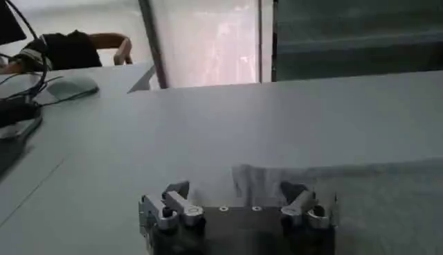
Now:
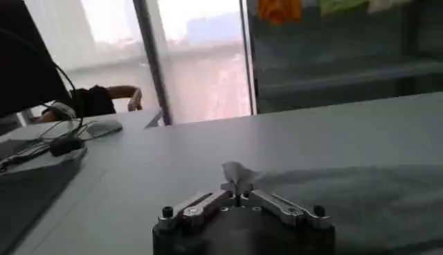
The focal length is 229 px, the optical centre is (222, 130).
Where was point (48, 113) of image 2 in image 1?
[15, 63]
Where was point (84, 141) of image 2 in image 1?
[40, 107]
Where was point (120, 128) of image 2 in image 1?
[95, 90]
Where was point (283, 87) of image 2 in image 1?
[306, 46]
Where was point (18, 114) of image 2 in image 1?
out of view
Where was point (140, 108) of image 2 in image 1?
[129, 62]
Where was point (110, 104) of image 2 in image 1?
[94, 56]
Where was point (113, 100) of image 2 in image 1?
[98, 51]
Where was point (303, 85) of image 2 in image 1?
[331, 45]
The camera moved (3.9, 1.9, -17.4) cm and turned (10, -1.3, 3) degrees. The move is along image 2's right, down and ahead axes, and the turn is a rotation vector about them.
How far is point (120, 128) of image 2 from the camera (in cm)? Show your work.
Match in image 1: (95, 90)
Lens distortion: small
Without the rotation = (95, 90) rotated by (-10, 1.3, -3) degrees = (102, 137)
Disparity in x = 102 - 120 = -18 px
Pixels from centre = 102 - 222 = -120 px
Depth = (focal length × move right - pixels from centre × move ahead) / disparity = (229 × 3.9 - (-120) × (-17.4)) / (-18) = (893.1 - 2088) / (-18) = -1194.9 / (-18) = 66.4 cm
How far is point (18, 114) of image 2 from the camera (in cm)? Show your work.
Match in image 1: out of view, so can't triangulate
Estimated depth ≈ 187.1 cm
